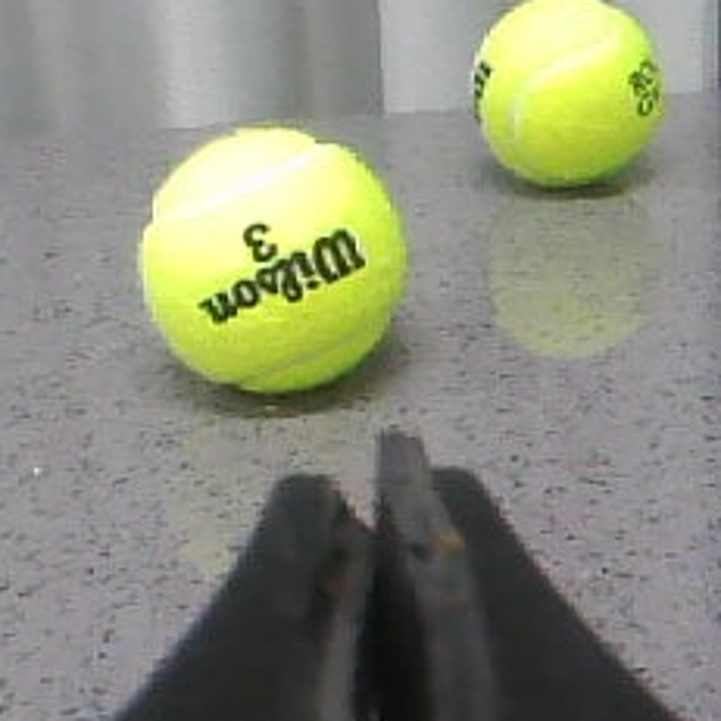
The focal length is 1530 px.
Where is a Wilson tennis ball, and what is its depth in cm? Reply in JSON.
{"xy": [563, 82], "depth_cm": 51.9}
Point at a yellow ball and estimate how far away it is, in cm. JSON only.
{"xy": [273, 260], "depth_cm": 36.8}
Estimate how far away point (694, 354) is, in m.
0.407
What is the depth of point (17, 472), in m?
0.367
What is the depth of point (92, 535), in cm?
33.7
